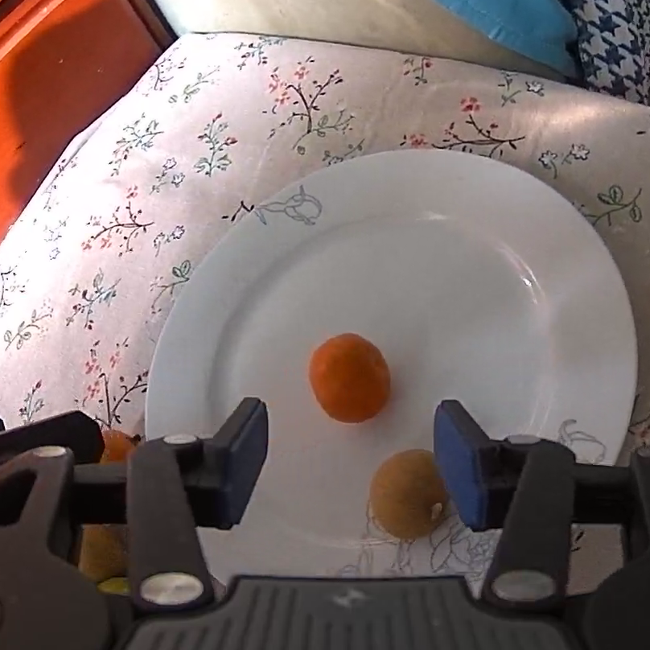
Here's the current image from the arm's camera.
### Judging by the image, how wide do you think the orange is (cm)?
3.0 cm.

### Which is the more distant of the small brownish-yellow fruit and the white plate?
The white plate.

